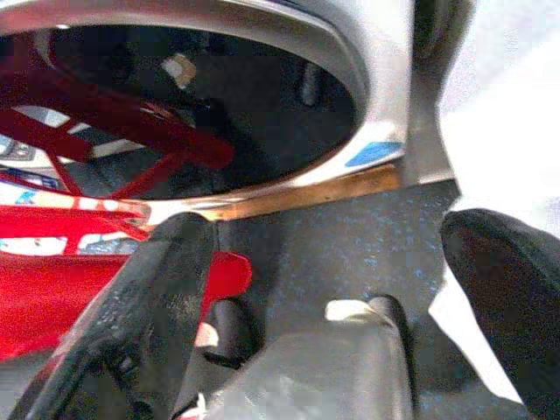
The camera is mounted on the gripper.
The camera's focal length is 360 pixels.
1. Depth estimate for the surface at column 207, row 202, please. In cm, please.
I'd say 70.1 cm.
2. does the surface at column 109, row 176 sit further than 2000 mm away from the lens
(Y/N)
N
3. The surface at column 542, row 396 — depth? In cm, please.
Estimated at 6.7 cm.
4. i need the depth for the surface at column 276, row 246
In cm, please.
The camera is 64.3 cm from the surface at column 276, row 246.
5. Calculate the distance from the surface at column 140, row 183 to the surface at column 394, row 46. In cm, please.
50.3 cm or so.
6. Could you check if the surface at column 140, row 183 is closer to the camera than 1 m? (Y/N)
Y
